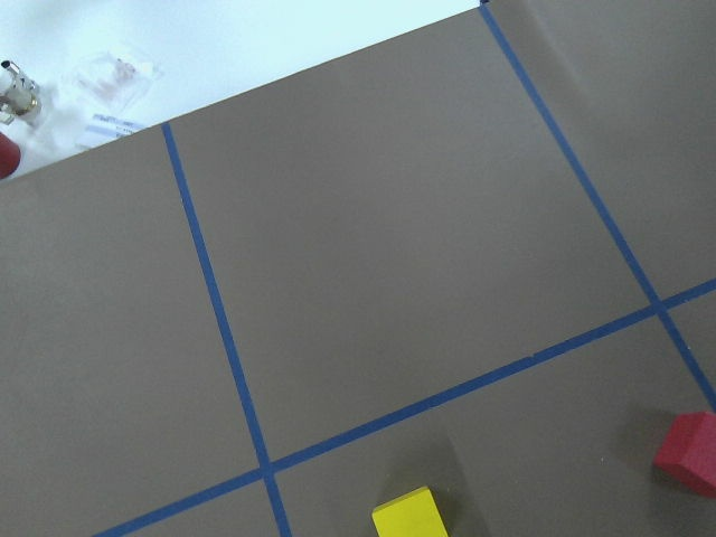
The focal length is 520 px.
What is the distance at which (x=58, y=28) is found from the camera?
2.498 feet

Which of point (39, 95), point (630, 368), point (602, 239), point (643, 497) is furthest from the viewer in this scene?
point (39, 95)

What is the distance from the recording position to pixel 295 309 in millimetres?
529

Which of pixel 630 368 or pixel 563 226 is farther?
pixel 563 226

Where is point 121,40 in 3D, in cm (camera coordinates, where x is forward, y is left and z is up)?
(74.8, 34.2, 33.2)

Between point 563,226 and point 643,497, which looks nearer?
point 643,497

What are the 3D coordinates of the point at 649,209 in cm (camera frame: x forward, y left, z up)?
(53.5, -30.0, 6.3)

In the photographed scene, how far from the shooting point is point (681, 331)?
496 millimetres

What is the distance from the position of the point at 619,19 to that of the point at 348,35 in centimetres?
33.6

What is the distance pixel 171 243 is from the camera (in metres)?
0.56

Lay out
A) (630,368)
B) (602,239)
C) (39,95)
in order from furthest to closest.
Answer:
1. (39,95)
2. (602,239)
3. (630,368)

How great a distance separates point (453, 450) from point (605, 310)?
201 millimetres

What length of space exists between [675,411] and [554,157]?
0.28 meters

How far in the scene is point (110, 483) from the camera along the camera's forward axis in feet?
1.61

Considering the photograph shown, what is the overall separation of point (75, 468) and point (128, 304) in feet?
0.54

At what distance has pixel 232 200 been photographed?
57.2cm

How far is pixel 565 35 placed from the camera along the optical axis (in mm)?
605

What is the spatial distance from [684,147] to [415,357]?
36.6 centimetres

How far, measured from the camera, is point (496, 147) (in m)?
0.57

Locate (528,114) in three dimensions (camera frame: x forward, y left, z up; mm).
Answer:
(578, -190, 174)

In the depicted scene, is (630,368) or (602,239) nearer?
(630,368)

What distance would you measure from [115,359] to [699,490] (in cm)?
55.7

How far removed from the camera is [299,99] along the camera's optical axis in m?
0.60
